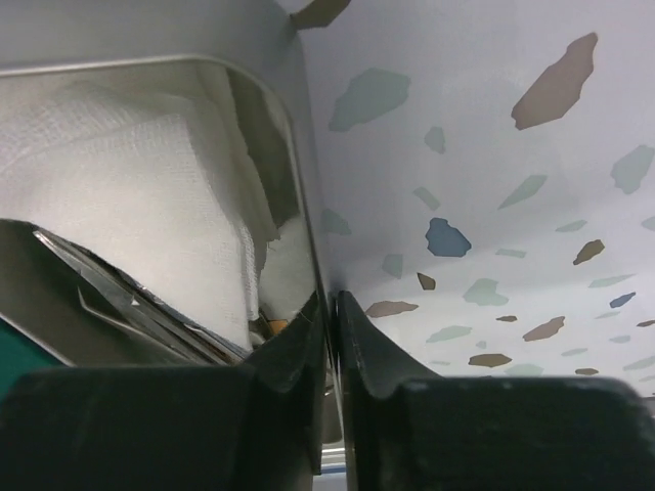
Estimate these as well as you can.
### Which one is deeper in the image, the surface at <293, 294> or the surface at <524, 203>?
The surface at <293, 294>.

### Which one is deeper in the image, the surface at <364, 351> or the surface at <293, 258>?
The surface at <293, 258>.

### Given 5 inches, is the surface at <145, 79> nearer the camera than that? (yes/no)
Yes.

